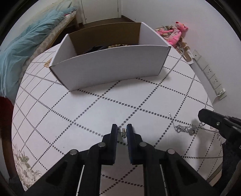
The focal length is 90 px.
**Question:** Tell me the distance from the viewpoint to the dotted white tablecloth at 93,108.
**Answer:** The dotted white tablecloth at 93,108 sits about 14.3 centimeters away.

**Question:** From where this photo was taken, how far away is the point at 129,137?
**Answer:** Around 9.5 centimeters.

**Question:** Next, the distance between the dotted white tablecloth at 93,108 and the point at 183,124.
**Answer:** Looks like 15.3 centimeters.

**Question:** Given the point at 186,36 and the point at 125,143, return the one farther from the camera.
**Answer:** The point at 186,36 is deeper.

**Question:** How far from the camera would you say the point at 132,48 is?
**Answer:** Its depth is about 10.4 centimeters.

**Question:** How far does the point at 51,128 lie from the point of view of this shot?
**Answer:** The point at 51,128 sits about 12.8 centimeters away.

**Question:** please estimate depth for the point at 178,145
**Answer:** Around 11.5 centimeters.

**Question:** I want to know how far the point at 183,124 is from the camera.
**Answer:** Approximately 12.8 centimeters.

